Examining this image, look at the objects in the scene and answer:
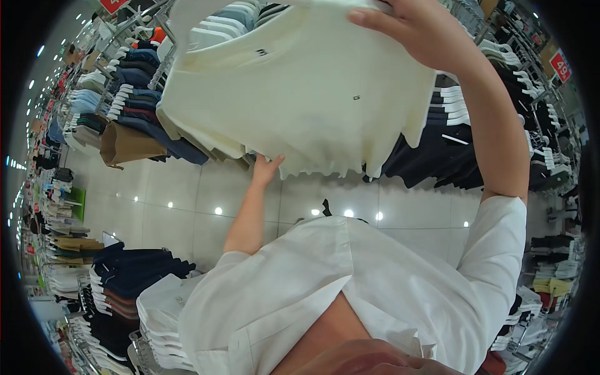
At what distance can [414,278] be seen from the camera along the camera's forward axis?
0.21m

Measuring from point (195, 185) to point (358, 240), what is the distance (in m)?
1.56

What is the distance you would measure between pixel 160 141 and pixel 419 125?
115.5cm

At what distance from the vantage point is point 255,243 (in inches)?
18.19

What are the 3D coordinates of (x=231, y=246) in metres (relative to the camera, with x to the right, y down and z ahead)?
(-0.176, 0.144, 0.445)

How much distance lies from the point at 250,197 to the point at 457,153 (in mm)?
771

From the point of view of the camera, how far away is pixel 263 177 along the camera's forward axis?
0.52 m

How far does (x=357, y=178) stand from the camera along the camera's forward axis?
4.390ft

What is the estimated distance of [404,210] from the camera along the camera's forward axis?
142.3cm

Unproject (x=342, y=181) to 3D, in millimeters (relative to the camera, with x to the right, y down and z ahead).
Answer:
(308, -60, 1434)

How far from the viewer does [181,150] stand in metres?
0.96

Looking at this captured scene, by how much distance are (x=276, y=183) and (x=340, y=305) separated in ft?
4.11

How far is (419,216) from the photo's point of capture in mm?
1397

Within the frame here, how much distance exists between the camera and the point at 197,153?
103.0 cm

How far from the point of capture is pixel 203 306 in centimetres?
20.1

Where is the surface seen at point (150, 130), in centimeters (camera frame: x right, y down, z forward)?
(-79.9, -31.4, 75.1)
